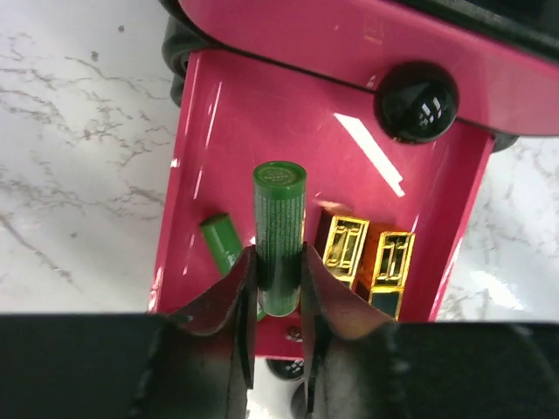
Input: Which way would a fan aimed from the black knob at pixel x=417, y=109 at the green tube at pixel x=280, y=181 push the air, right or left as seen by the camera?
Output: left
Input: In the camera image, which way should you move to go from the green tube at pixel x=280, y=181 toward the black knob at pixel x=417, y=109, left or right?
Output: right
